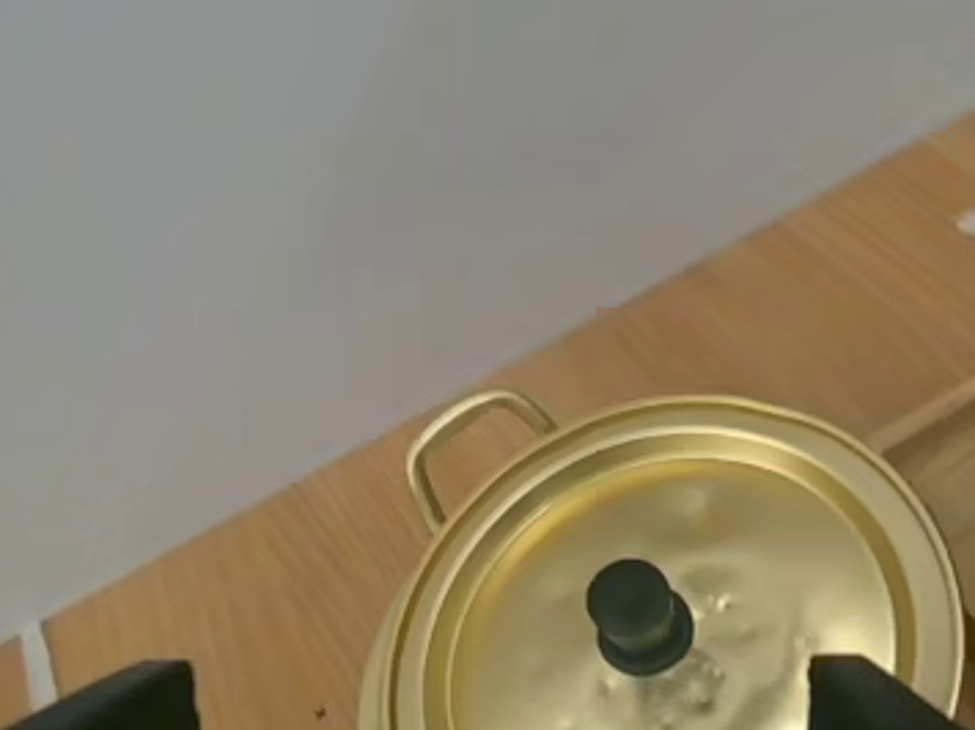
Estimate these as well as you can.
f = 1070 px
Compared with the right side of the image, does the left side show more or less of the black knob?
less
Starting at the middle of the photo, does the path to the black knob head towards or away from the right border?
towards
